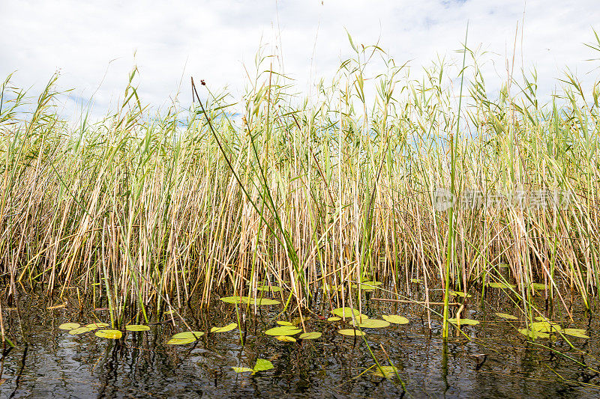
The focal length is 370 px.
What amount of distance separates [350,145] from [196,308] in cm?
127

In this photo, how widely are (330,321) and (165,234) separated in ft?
3.49

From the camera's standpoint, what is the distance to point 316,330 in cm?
157

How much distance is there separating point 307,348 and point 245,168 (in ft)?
3.33

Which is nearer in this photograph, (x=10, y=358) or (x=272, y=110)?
(x=10, y=358)

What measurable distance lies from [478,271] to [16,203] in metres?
3.21

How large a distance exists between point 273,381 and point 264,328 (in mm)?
480

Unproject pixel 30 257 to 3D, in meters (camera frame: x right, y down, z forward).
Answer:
(-1.90, 0.41, 2.60)

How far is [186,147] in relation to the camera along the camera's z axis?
2.30m

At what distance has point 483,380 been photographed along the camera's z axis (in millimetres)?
1129

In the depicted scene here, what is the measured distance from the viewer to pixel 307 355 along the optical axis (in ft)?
4.32

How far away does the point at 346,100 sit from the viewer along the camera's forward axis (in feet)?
6.31

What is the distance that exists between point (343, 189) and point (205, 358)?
44.7 inches

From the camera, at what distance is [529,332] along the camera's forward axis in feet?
4.96

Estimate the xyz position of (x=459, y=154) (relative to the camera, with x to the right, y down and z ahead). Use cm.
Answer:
(108, -31, 250)

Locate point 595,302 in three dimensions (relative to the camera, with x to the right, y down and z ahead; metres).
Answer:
(1.59, 0.56, 1.98)

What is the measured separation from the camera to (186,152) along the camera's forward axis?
2.41 meters

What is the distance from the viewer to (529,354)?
132 centimetres

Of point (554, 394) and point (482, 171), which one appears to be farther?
point (482, 171)

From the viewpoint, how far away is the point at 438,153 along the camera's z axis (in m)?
2.31

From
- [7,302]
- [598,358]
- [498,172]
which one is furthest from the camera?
[498,172]

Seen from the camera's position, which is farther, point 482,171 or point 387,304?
point 482,171

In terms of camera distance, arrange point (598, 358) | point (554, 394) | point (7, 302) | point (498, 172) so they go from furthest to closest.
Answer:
point (498, 172), point (7, 302), point (598, 358), point (554, 394)
